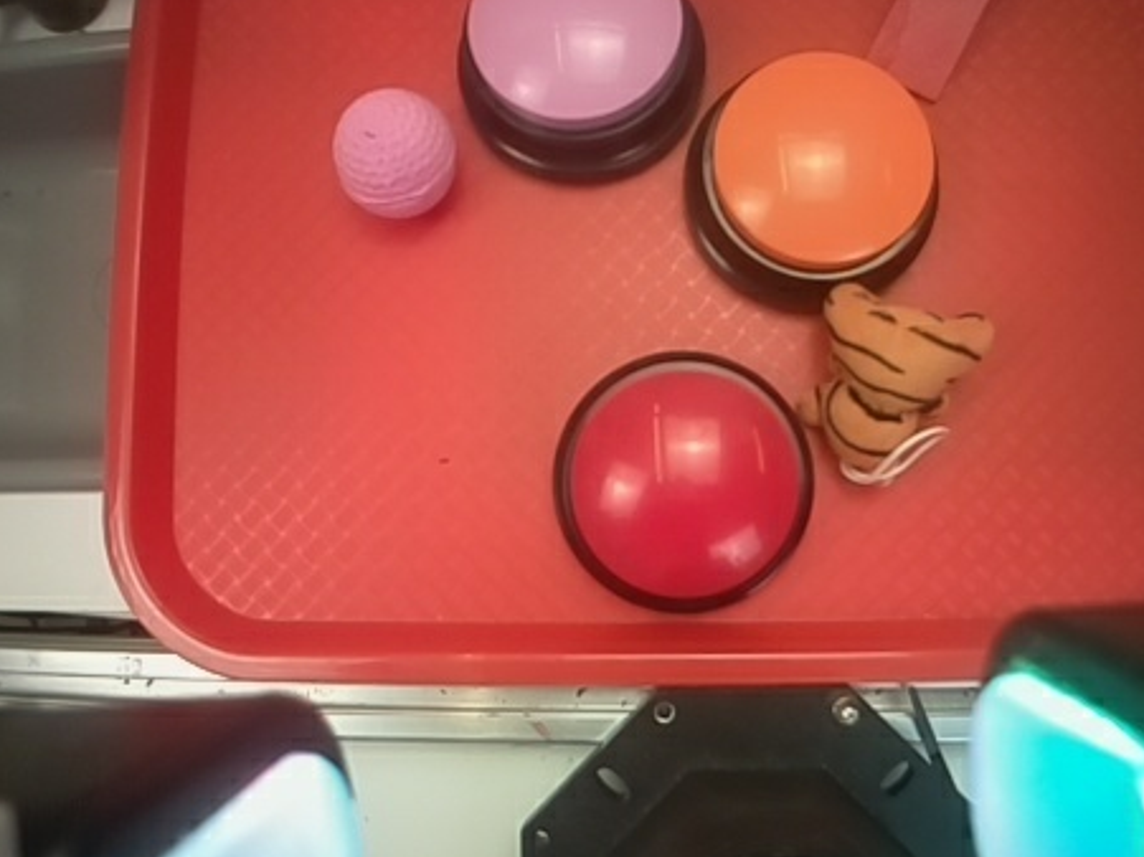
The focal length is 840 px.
Operator: An instruction says 'move ___ from the pink ball to reach the pink button located at (579,39)' in the camera's view. Which word would make it wrong, right or left?
Robot: Left
Operator: Is it wrong to say the pink ball isn't to the left of the pink button located at (579,39)?
Robot: Yes
